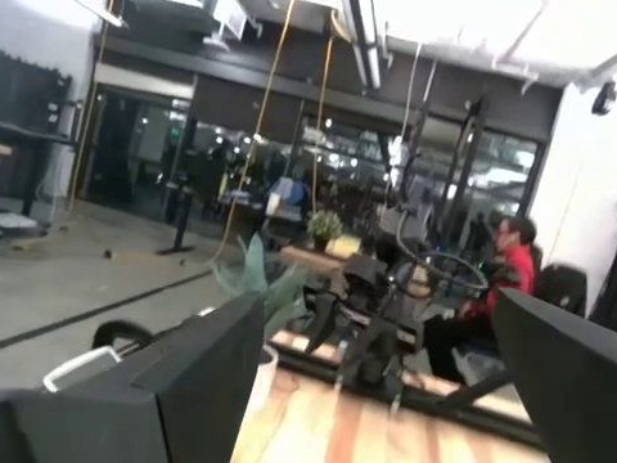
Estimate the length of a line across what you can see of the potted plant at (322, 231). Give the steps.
True size ~ 19.5 cm
Edges: (309, 231), (341, 231)
Size in the image = 341 - 309 = 32 px
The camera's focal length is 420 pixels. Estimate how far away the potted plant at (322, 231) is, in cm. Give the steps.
Distance = focal length * true size / size in the image = 420 * 19.5 / 32 = 255.9 cm
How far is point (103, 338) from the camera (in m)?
0.686
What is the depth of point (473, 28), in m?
3.984
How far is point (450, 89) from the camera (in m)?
4.650
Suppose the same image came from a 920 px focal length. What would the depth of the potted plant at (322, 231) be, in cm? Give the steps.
Distance = focal length * true size / size in the image = 920 * 19.5 / 32 = 560.6 cm
